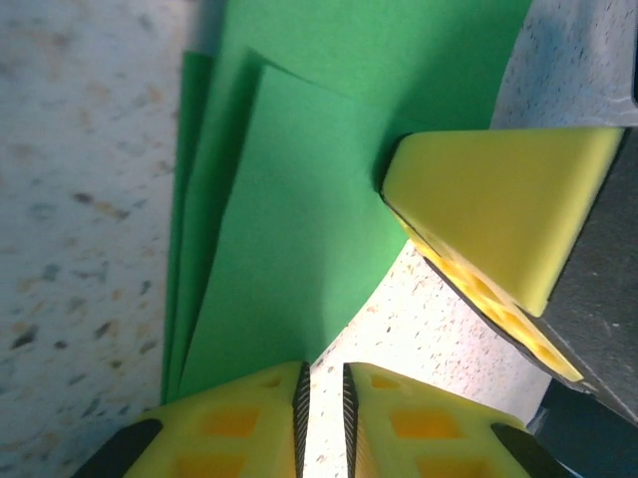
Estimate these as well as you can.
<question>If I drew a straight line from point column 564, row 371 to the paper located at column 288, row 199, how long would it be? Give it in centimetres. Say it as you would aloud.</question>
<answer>Seven centimetres</answer>
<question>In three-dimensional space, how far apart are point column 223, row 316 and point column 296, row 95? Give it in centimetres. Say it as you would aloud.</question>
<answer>Four centimetres</answer>
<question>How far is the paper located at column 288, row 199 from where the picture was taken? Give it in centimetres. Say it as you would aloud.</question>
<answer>Seven centimetres</answer>
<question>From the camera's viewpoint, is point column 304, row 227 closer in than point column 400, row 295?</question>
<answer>Yes</answer>
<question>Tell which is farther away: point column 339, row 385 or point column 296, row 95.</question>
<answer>Point column 339, row 385</answer>
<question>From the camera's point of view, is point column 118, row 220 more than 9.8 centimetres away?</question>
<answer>No</answer>
